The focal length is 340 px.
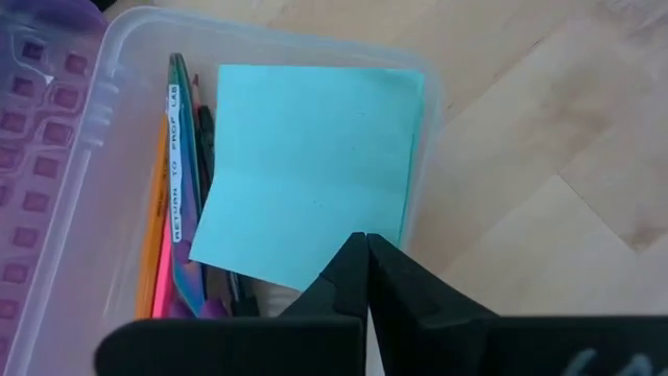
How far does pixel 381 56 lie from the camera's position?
15.6 centimetres

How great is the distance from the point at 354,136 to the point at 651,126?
13.0 centimetres

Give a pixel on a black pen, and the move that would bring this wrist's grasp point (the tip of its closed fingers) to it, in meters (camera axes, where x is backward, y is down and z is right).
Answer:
[204,136], offset (-0.037, -0.043, -0.068)

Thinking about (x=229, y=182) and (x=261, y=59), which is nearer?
(x=229, y=182)

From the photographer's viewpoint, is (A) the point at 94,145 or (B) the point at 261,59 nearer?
(A) the point at 94,145

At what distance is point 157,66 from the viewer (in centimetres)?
13.9

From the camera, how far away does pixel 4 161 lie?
0.137 meters

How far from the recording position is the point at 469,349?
4.0 centimetres

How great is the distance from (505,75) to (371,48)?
0.062m

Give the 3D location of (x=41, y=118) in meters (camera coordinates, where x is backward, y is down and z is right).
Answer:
(-0.137, -0.030, -0.122)

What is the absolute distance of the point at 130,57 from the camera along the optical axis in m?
0.132

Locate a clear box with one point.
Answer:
(115,63)

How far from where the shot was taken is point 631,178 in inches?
5.58

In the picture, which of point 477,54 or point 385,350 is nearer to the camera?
point 385,350

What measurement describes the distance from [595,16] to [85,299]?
25.3 cm

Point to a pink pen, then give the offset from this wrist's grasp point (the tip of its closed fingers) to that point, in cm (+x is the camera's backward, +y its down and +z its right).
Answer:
(165, 303), offset (-2.7, 2.7, -8.0)

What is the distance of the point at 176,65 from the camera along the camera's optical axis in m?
0.141

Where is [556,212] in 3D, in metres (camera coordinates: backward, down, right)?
(-0.143, 0.009, 0.094)

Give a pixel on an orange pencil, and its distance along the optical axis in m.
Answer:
(156, 209), 0.142 m

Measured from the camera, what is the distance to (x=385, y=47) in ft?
0.514

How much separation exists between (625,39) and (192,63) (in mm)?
196
